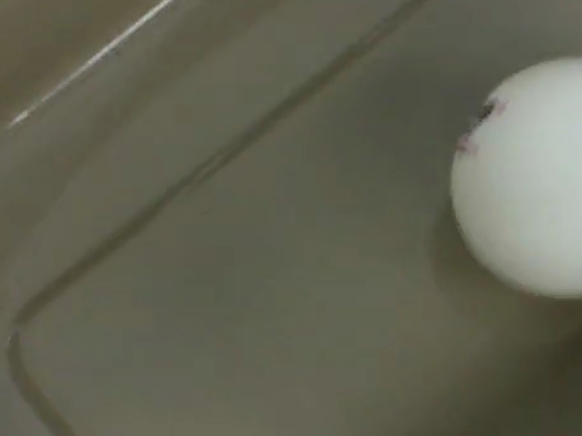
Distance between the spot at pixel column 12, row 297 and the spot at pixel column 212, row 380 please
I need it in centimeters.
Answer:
That's roughly 4.3 centimeters.
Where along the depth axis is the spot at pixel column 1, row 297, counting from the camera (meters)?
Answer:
The camera is 0.222 meters from the spot at pixel column 1, row 297.
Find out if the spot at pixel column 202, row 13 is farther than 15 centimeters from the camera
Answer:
Yes.
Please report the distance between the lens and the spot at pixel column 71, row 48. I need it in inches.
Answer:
The spot at pixel column 71, row 48 sits about 9.0 inches away.
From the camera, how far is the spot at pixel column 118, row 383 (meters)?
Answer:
Roughly 0.216 meters.
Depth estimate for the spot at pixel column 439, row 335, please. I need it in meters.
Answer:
It's 0.218 meters away.
